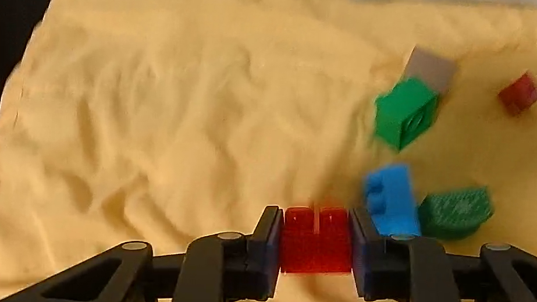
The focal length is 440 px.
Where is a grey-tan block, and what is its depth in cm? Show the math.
Location: (427, 68)
Opposite edges: (407, 60), (452, 79)
Size in pixels = sqrt((452 - 407)**2 + (79 - 60)**2) = 49 px
True size ~ 3.0 cm
Distance = focal length * true size / size in pixels = 440 * 3.0 / 49 = 26.9 cm
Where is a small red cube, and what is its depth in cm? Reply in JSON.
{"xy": [521, 93], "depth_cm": 26.8}
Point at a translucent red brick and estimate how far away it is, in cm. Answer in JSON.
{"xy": [316, 248], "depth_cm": 13.3}
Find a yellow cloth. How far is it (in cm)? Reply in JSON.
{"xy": [170, 113], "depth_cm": 25.2}
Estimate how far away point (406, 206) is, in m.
0.207
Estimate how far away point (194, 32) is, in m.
0.292
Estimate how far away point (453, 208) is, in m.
0.212
